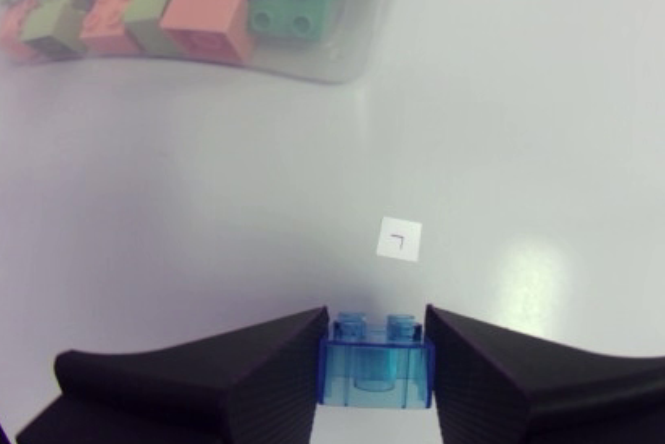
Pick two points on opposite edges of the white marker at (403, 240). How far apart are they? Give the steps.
Physical size ≈ 1.6 cm
Endpoints: (380, 236), (420, 243)
Size in the image = sqrt((420 - 380)^2 + (243 - 236)^2) = 41 px
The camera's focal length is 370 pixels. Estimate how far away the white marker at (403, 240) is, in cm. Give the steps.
Depth = focal length * physical size / size in the image = 370 * 1.6 / 41 = 14.4 cm
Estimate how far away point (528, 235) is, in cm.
14.6
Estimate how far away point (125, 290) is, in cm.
12.7
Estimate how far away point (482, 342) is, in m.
0.066
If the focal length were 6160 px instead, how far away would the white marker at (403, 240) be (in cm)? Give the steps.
Depth = focal length * physical size / size in the image = 6160 * 1.6 / 41 = 240.4 cm
